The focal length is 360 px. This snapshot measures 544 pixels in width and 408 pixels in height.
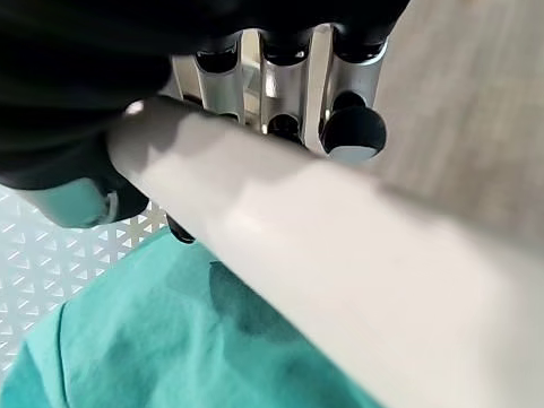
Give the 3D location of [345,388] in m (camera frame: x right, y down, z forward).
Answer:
(0.023, 0.059, 0.115)

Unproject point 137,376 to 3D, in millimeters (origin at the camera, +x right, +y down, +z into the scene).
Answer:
(-51, 65, 130)

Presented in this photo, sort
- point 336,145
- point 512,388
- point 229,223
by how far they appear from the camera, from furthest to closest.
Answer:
point 336,145
point 229,223
point 512,388

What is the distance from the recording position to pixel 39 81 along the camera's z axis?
0.049 m

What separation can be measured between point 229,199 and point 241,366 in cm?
8.0

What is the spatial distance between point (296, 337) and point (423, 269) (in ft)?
0.271

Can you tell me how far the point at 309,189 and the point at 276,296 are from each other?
0.069 ft

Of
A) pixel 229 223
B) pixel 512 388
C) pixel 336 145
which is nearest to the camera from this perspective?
pixel 512 388

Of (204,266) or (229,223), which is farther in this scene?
(204,266)

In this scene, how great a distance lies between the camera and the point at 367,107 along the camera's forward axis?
131 millimetres

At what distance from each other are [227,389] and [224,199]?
0.081 m

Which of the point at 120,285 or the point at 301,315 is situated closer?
the point at 301,315

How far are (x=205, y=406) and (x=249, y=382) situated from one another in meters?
0.017

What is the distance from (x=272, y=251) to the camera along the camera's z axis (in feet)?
0.210

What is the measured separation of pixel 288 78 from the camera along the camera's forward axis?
0.411 feet

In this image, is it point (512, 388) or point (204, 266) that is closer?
point (512, 388)

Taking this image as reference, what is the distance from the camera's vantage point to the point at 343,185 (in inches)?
2.63

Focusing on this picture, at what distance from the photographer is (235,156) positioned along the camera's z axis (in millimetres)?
77

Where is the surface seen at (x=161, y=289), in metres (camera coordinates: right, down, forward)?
(-0.047, 0.036, 0.146)

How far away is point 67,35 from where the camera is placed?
47 mm

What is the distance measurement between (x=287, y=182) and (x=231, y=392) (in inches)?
3.41

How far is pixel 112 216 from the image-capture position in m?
0.110

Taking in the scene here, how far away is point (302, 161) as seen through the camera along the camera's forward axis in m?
0.073
